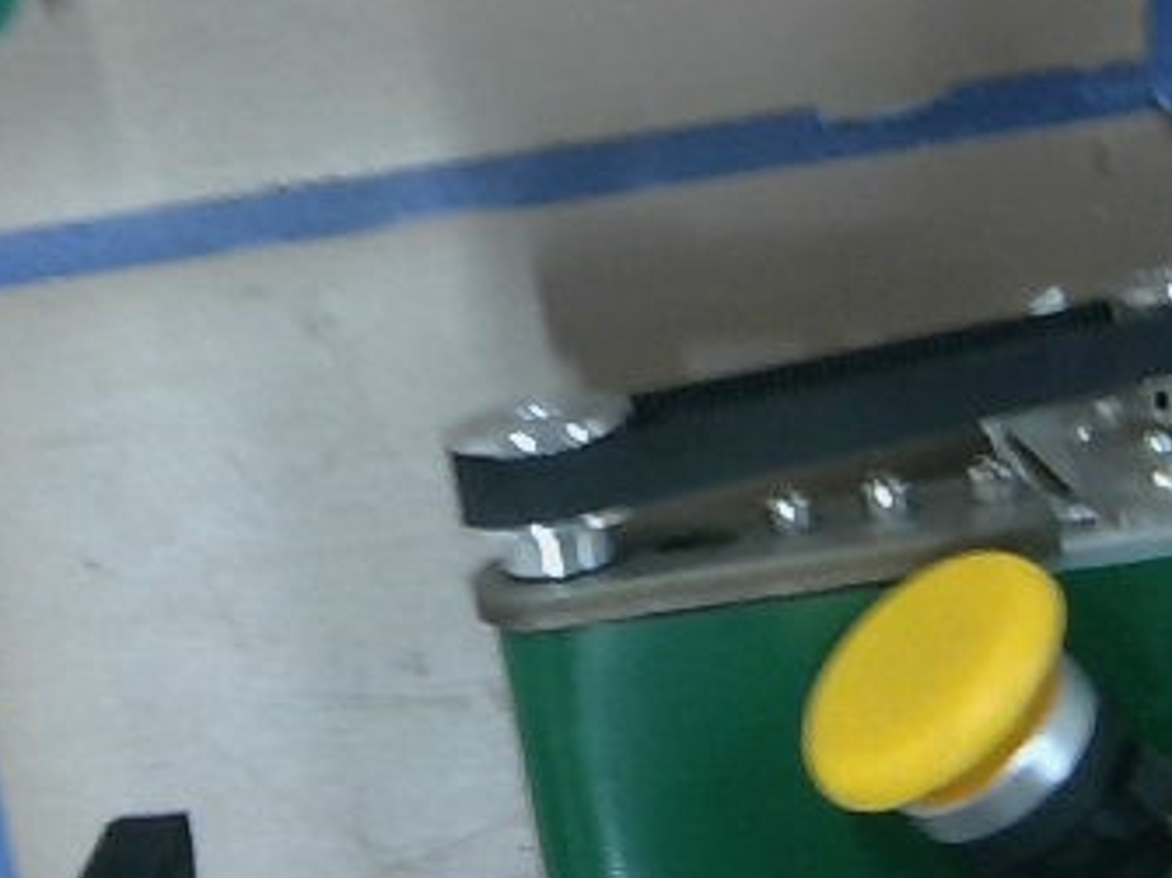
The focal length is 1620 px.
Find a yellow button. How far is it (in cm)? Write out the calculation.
Pixel: (935, 683)
Opposite edges: (836, 799), (1039, 567)
Apparent size = sqrt((1039 - 836)**2 + (799 - 567)**2) = 308 px
Physical size ~ 4.0 cm
Depth = focal length * physical size / apparent size = 1620 * 4.0 / 308 = 21.0 cm
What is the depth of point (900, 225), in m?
0.29
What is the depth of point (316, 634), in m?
0.30
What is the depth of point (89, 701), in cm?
30.5
